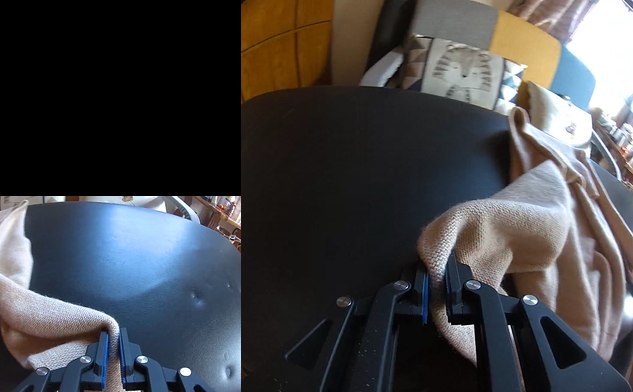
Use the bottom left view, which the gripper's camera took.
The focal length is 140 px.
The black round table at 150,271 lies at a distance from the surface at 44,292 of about 170 mm.
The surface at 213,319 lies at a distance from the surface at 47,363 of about 244 mm.
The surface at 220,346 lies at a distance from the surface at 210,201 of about 1227 mm.
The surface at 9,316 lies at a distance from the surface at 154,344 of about 169 mm.
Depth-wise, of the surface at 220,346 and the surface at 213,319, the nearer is the surface at 220,346.
